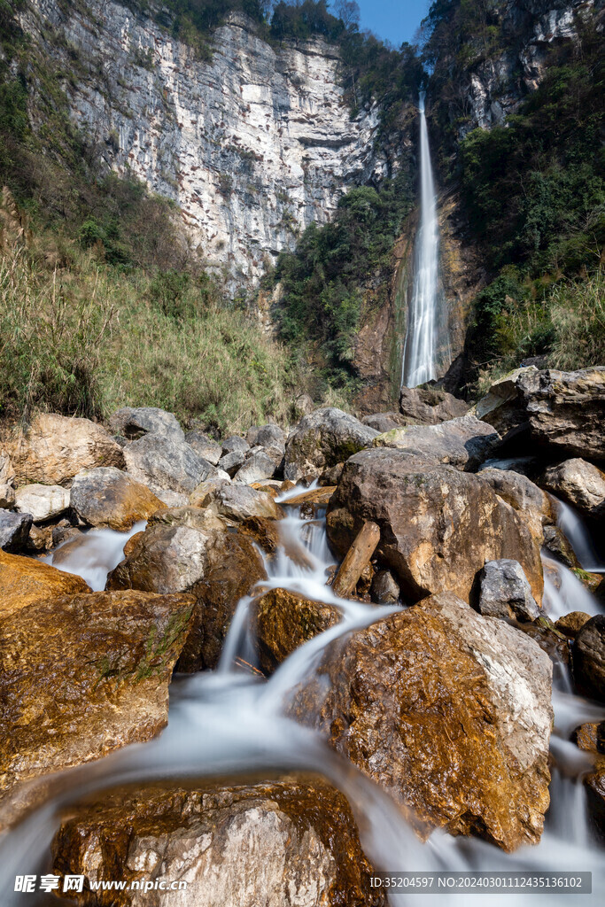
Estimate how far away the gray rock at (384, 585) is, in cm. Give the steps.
Edges: (384, 569), (384, 604)
True span ≈ 27.5 cm
Span in pixels = 604 − 569 = 35 px
Focal length ≈ 410 px
Depth = focal length × true span ÷ span in pixels = 410 × 27.5 ÷ 35 = 322.1 cm
